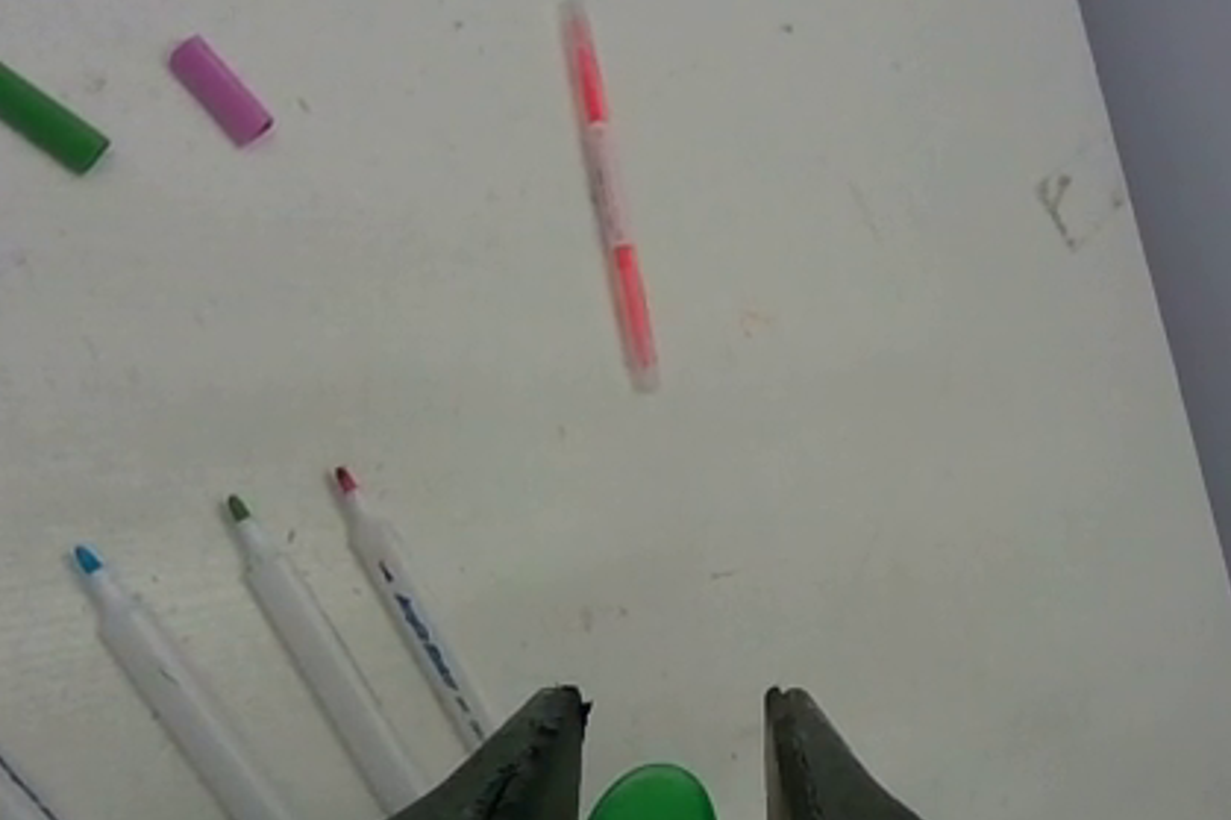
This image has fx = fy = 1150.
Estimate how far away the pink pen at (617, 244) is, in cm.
44.6
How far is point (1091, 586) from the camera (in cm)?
59.2
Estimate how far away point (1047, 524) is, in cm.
57.6
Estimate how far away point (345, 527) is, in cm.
33.7
